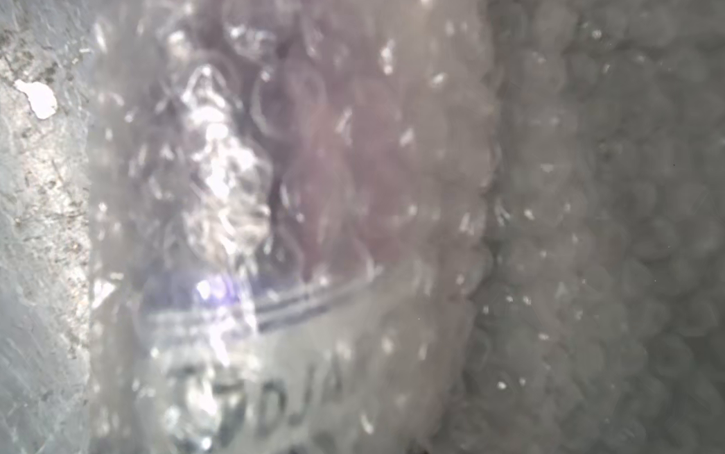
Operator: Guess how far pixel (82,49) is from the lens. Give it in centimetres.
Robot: 10.7 centimetres or so.
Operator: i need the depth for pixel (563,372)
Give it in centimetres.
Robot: Roughly 13.5 centimetres from the viewpoint.
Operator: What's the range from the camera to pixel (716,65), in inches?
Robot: About 5.0 inches.
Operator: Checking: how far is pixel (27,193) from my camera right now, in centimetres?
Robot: Roughly 11.0 centimetres from the viewpoint.
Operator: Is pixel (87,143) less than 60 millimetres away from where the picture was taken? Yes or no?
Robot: no
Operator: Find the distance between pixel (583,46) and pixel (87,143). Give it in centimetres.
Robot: About 12.6 centimetres, straight-line.
